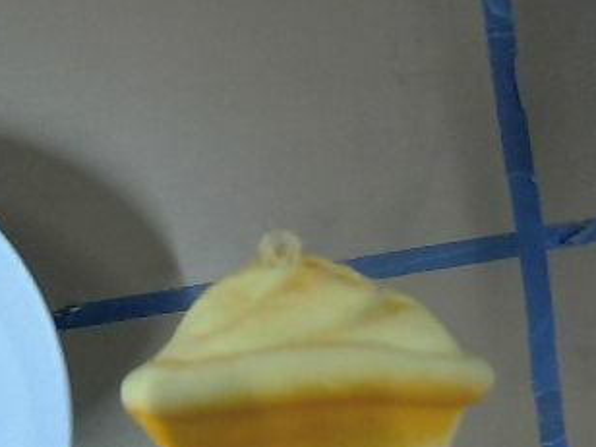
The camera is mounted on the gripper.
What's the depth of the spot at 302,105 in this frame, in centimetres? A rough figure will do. About 32 cm from the camera.
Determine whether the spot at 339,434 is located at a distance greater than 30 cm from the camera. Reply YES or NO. NO
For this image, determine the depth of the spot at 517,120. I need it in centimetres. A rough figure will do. It's about 32 cm away.
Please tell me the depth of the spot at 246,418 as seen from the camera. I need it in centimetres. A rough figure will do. 12 cm.
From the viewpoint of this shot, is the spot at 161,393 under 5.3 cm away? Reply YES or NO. NO
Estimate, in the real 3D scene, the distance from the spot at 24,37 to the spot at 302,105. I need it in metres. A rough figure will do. Straight line: 0.10 m.
